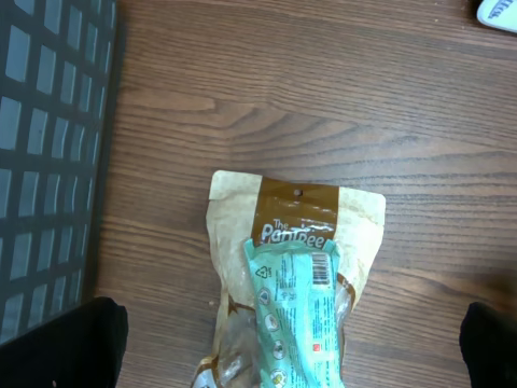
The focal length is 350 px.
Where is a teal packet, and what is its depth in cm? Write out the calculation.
Pixel: (299, 313)
Opposite edges: (255, 314), (336, 312)
Span in pixels = √((336 − 255)² + (314 − 312)²) = 81 px
Actual span ≈ 6.2 cm
Depth = focal length × actual span / span in pixels = 350 × 6.2 / 81 = 26.8 cm
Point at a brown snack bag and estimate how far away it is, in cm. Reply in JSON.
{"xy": [299, 216], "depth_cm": 29.2}
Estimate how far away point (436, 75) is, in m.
0.315
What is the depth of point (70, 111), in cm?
23.1
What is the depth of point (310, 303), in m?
0.266
